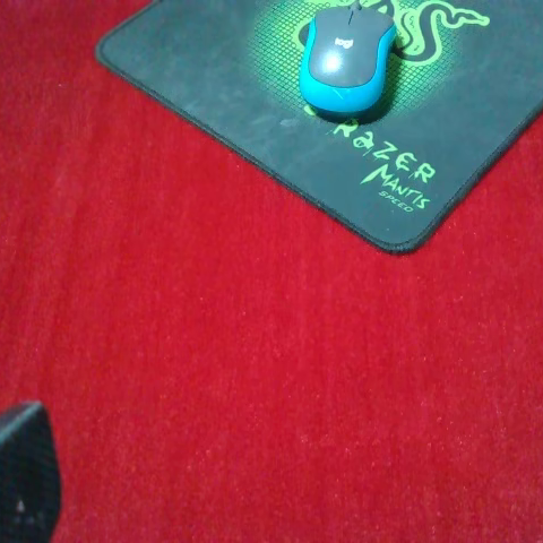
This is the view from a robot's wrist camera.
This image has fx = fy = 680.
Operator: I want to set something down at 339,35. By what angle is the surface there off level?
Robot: 6°
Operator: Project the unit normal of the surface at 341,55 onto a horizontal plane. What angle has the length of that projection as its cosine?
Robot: 69°
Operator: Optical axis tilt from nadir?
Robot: 30°
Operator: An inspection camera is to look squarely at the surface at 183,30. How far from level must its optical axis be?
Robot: 89°
